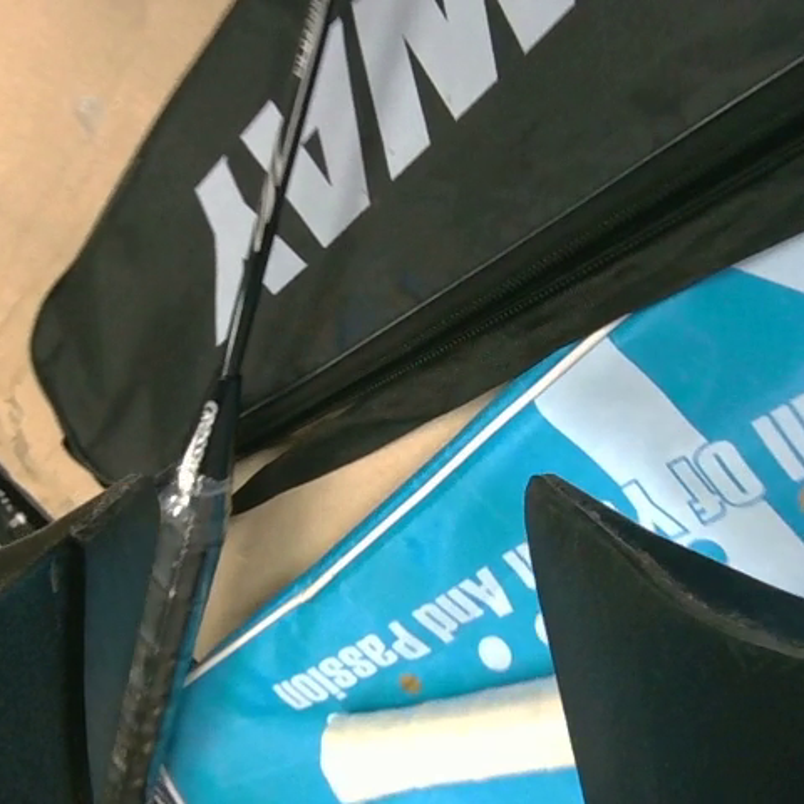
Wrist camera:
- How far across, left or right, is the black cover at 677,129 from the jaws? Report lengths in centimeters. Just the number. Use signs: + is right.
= +8.4
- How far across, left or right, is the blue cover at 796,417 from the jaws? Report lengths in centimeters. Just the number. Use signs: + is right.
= +11.4
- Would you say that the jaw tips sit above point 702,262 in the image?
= no
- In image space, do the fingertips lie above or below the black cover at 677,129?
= below
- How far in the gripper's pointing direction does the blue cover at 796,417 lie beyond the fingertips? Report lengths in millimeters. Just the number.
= 31
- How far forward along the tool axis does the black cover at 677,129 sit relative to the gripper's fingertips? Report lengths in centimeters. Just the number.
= 8.7
